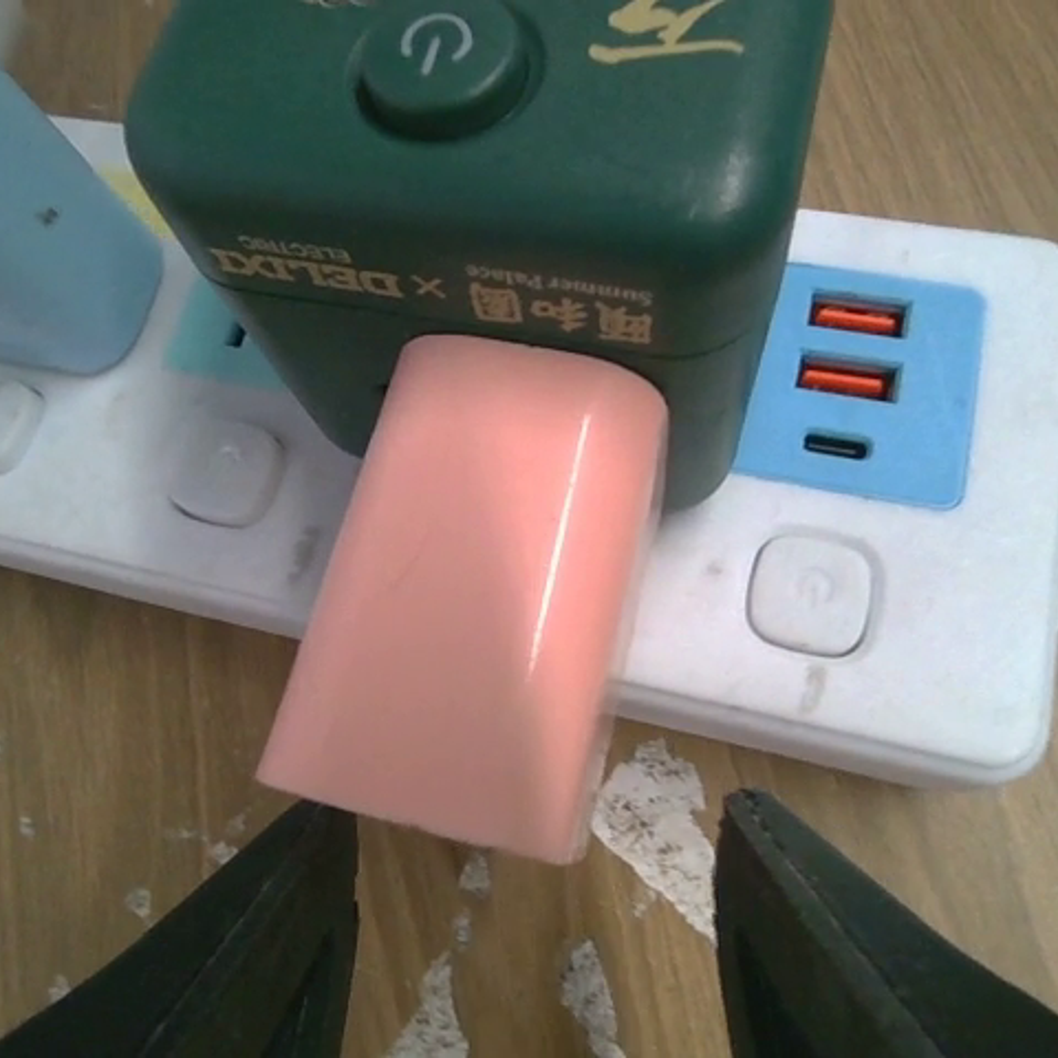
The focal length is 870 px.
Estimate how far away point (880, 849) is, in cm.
12.9
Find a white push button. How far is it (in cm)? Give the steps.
Position in the image: (810, 585)
Edge pixels: (750, 583), (869, 607)
Apparent size = √((869 − 750)² + (607 − 583)²) = 121 px
Physical size ≈ 1.5 cm
Distance from the camera = focal length × physical size ÷ apparent size = 870 × 1.5 ÷ 121 = 10.8 cm
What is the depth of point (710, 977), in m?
0.13
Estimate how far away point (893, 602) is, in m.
0.11
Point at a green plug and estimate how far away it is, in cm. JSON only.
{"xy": [565, 175], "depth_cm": 6.4}
